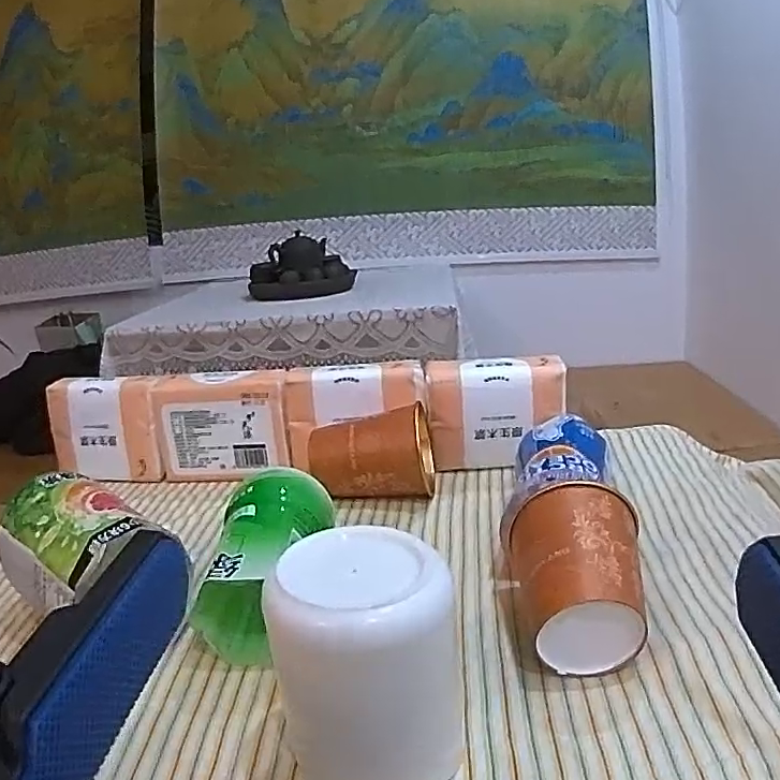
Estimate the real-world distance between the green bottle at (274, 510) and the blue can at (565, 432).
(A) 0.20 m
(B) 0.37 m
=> (A) 0.20 m
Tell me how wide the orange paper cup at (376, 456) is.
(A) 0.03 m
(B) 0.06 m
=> (B) 0.06 m
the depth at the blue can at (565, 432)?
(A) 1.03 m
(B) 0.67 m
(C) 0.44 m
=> (C) 0.44 m
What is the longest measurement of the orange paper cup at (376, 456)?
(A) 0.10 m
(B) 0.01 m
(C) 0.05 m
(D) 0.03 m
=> (A) 0.10 m
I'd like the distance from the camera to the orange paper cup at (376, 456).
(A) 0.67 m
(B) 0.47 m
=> (B) 0.47 m
